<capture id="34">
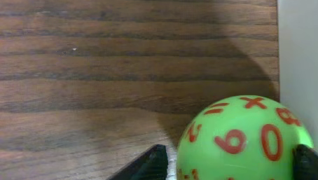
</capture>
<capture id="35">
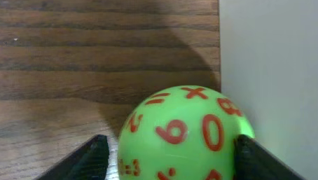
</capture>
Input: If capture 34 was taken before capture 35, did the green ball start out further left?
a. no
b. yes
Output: a
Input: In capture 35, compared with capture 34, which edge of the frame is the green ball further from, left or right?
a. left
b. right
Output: b
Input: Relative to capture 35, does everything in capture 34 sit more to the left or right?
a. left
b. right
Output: b
